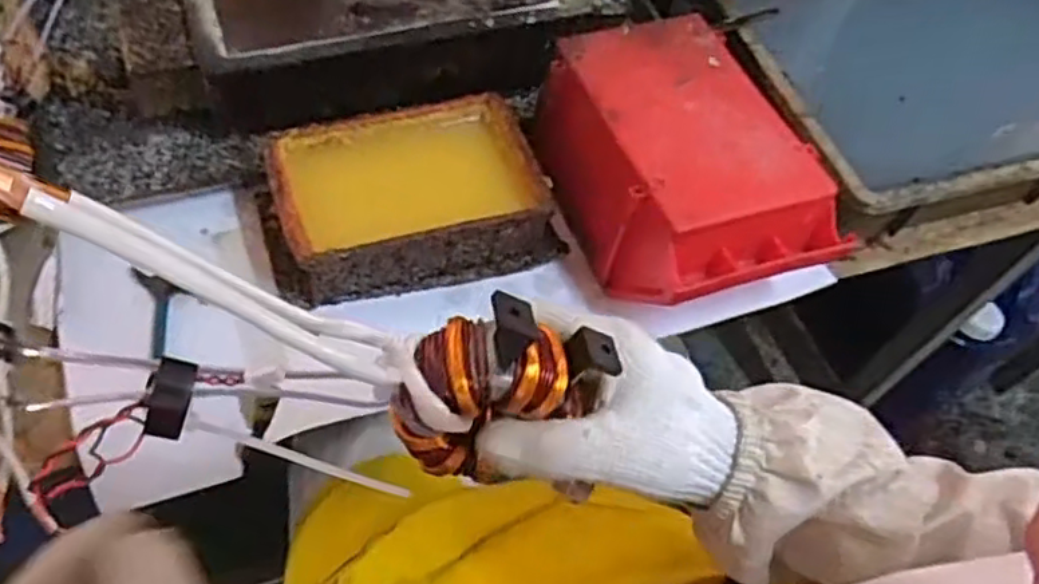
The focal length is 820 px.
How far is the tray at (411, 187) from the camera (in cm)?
66.2
